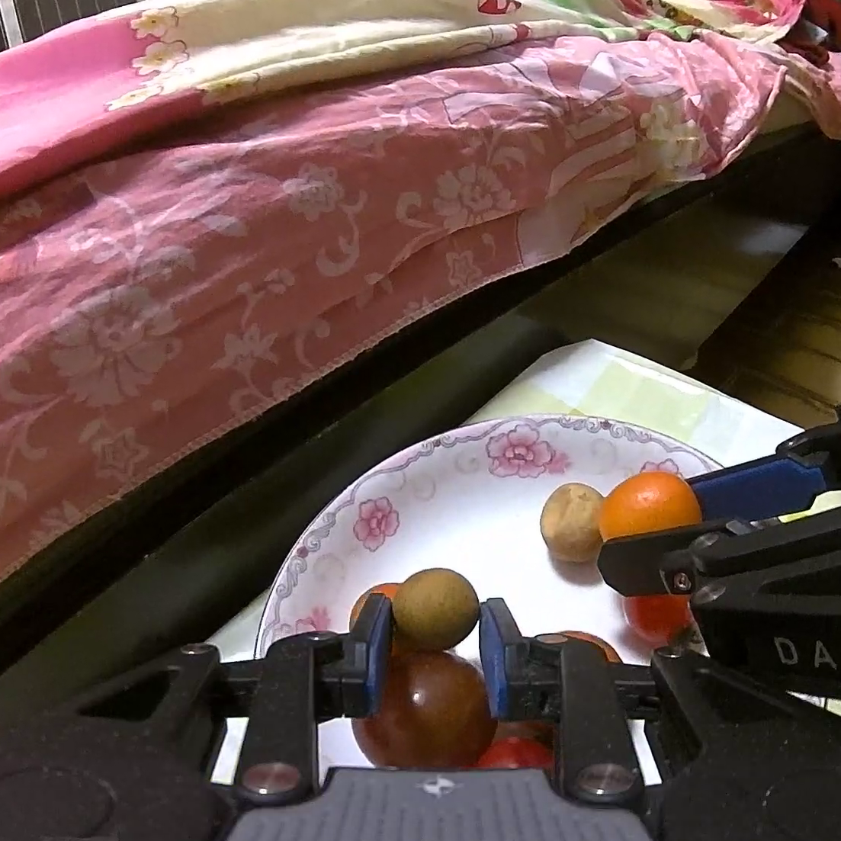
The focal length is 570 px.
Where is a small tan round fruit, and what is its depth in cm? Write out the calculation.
Position in the image: (574, 507)
Edge pixels: (569, 561), (572, 483)
Apparent size = √((572 - 569)² + (561 - 483)²) = 78 px
Real size ≈ 2.8 cm
Depth = focal length × real size / apparent size = 570 × 2.8 / 78 = 20.5 cm
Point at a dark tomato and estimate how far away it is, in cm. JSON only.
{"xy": [434, 720], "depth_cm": 14.2}
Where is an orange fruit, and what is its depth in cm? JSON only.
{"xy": [654, 500], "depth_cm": 16.3}
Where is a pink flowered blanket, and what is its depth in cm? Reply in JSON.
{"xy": [65, 293], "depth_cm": 14.6}
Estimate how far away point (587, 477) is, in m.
0.218
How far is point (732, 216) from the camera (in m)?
0.425
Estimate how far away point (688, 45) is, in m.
0.398
